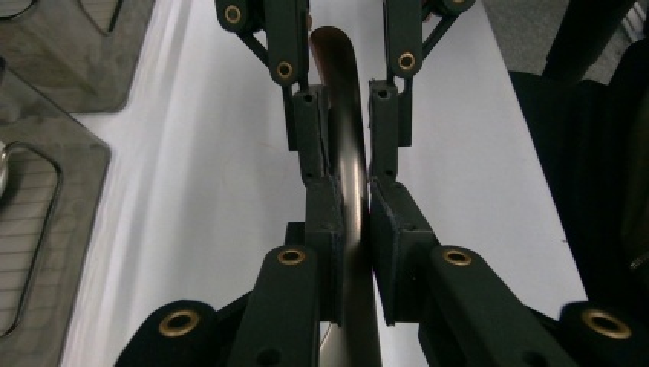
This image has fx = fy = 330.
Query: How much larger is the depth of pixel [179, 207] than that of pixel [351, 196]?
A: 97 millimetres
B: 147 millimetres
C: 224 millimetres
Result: A
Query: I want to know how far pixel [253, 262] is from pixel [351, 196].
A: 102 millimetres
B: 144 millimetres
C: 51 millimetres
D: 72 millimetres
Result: A
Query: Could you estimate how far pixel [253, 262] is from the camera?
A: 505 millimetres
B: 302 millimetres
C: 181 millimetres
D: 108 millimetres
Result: C
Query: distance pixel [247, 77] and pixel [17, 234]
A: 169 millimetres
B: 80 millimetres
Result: A
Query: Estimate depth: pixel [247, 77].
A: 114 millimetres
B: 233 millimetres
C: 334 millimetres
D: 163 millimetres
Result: B
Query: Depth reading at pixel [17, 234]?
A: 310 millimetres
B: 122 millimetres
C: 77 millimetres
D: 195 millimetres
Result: D
